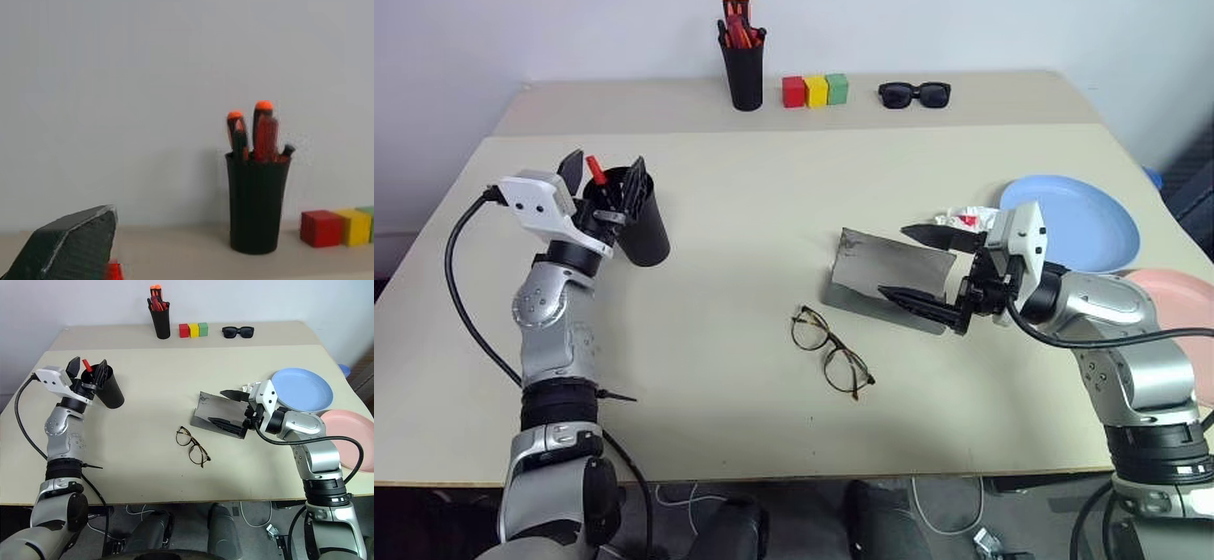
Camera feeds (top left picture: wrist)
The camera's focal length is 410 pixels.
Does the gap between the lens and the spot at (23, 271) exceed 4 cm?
yes

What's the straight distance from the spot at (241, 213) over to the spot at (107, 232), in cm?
40.4 cm

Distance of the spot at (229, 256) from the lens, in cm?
48.4 cm

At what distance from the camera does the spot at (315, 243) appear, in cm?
50.8 cm

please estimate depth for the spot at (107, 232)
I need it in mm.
96 mm

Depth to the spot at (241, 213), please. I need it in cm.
48.5 cm

